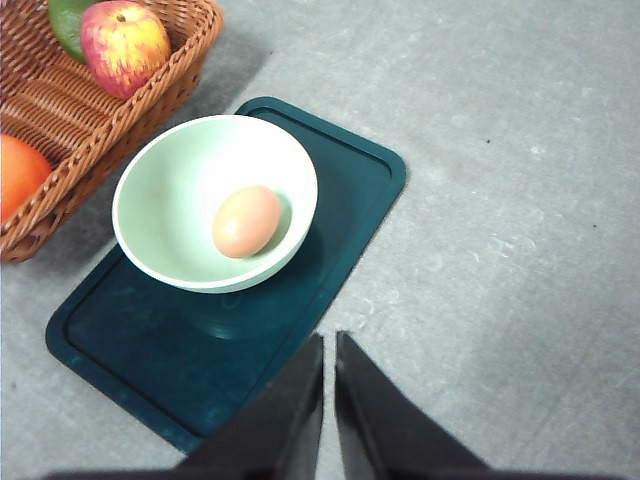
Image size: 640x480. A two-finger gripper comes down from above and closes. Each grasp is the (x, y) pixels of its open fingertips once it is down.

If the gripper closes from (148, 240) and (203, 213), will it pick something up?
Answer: No

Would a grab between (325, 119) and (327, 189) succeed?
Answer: No

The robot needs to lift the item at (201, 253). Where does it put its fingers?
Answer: [[119, 262], [222, 219]]

